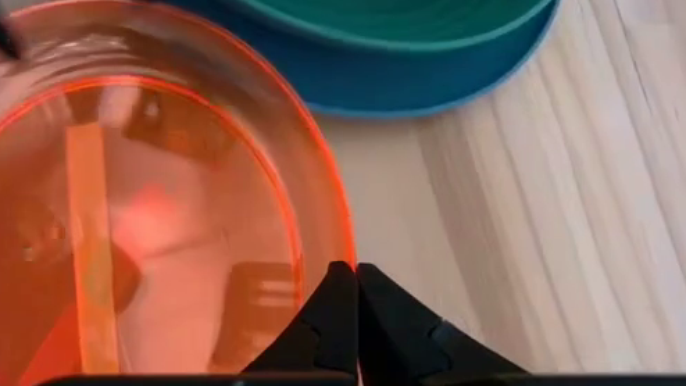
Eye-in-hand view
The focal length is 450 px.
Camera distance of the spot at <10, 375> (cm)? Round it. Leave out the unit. 12
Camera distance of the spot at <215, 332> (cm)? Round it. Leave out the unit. 14
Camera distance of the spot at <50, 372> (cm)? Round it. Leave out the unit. 12
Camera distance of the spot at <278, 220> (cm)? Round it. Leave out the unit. 14
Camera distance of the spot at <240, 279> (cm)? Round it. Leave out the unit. 14
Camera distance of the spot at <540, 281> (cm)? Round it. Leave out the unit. 23
